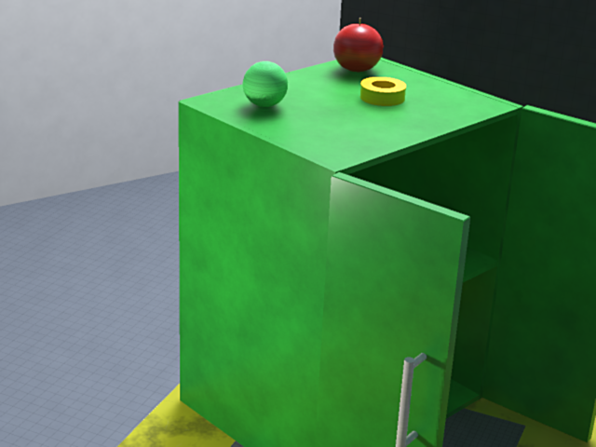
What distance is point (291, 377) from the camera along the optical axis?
1396mm

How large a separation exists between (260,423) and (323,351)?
20.8cm

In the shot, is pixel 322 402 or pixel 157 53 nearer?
pixel 322 402

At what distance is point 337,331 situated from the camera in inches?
51.02

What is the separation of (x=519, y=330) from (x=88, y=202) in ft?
8.97

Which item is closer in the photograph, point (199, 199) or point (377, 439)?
point (377, 439)

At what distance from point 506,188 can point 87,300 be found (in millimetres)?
2174

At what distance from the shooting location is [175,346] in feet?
10.59

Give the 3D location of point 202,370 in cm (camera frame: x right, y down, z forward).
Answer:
(-13.2, 20.2, 154.4)

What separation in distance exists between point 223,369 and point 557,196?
49.8 centimetres

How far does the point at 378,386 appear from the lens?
1284mm

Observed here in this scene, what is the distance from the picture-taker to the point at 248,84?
1.38m

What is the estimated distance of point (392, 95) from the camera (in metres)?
1.42

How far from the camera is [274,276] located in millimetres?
1365

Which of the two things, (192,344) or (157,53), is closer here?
(192,344)

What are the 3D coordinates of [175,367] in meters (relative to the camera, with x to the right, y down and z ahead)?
(-0.343, 0.403, 3.133)

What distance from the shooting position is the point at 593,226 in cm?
143.9
